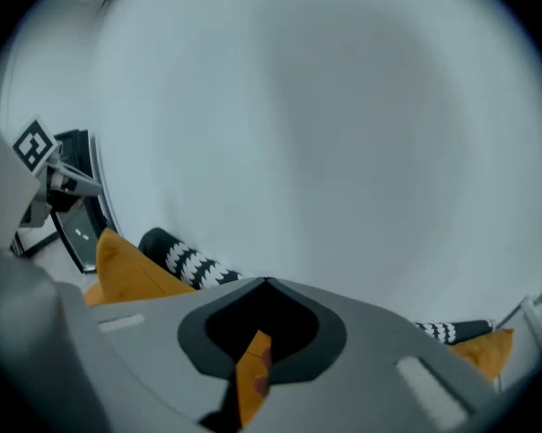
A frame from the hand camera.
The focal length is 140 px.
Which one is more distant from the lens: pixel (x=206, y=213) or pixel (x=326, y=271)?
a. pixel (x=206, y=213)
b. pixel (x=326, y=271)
a.
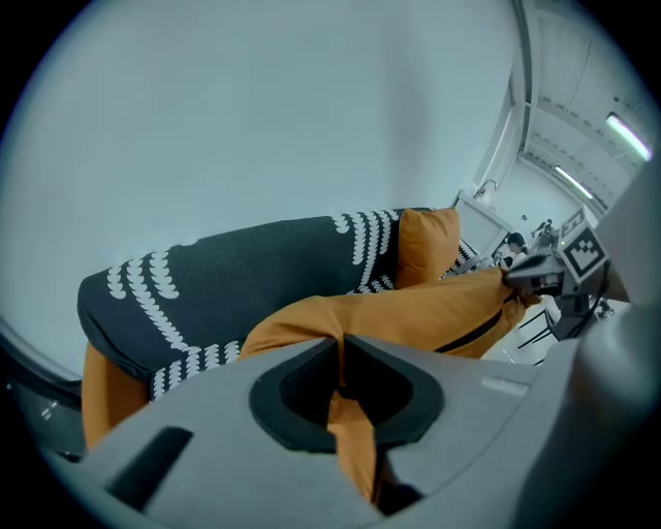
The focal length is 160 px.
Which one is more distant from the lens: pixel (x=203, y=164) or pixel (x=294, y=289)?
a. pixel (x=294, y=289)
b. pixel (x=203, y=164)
a.
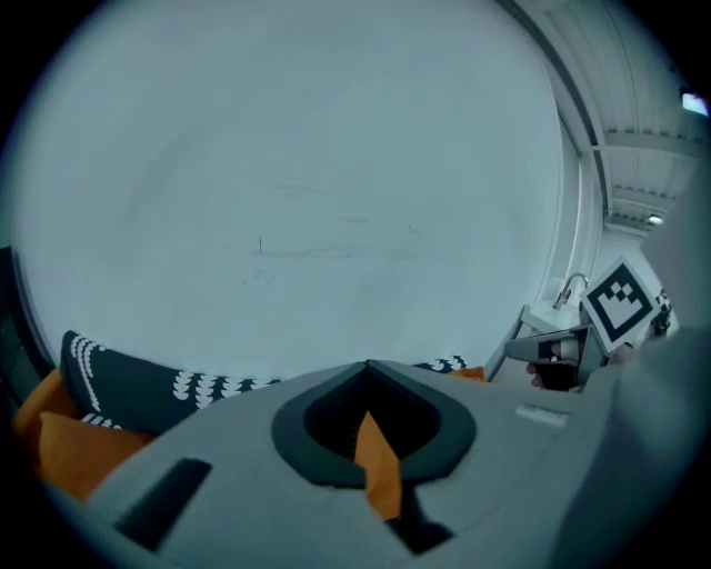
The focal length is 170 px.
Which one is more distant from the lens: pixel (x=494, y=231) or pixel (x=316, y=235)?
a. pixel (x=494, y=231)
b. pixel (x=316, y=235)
a.
